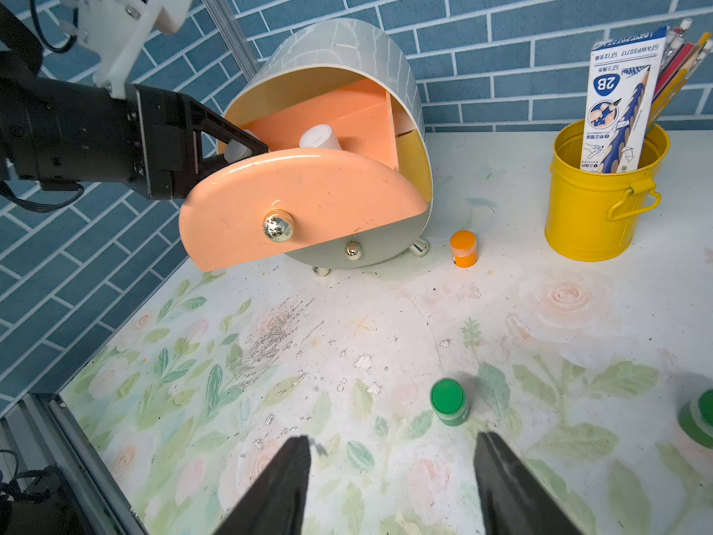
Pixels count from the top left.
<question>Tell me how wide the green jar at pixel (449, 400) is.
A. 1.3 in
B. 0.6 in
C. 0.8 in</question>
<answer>A.</answer>
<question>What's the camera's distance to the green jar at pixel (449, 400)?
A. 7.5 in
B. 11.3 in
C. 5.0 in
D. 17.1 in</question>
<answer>B.</answer>
